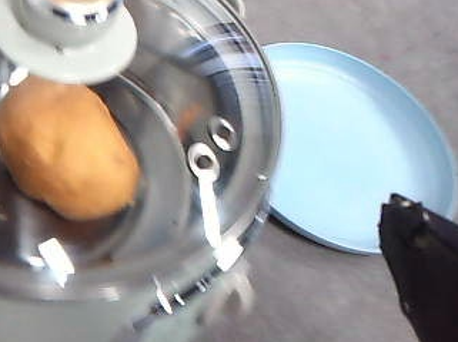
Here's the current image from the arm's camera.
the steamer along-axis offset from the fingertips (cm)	22
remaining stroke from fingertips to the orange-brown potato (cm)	20
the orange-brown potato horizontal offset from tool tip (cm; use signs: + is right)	-5
